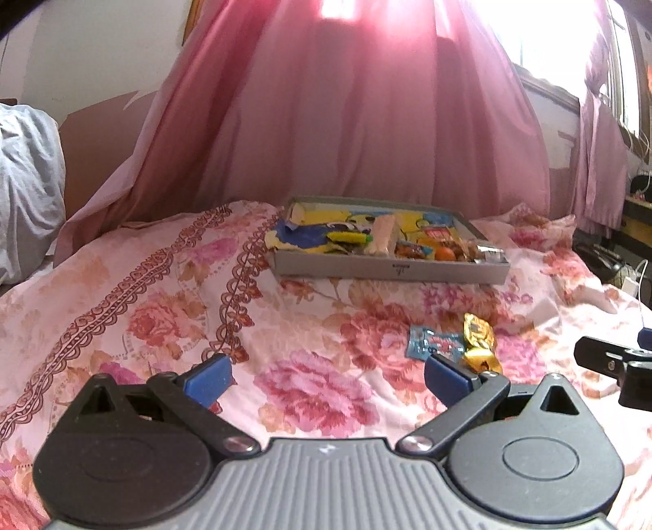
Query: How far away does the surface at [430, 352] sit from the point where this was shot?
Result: 34.2 centimetres
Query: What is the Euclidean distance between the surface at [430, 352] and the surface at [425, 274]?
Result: 11.6 centimetres
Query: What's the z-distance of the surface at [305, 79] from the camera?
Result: 63.7 centimetres
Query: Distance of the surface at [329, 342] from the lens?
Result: 34.7 centimetres
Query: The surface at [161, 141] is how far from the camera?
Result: 51.0 centimetres
